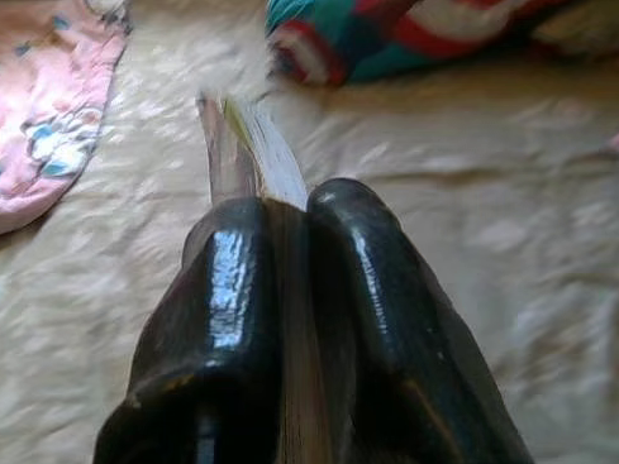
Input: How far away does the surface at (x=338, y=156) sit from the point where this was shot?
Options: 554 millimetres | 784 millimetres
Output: 784 millimetres
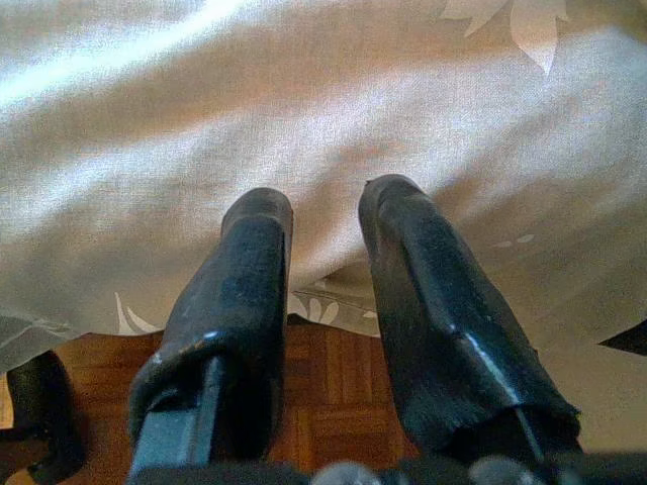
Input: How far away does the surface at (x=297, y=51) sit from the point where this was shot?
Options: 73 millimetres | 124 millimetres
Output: 124 millimetres
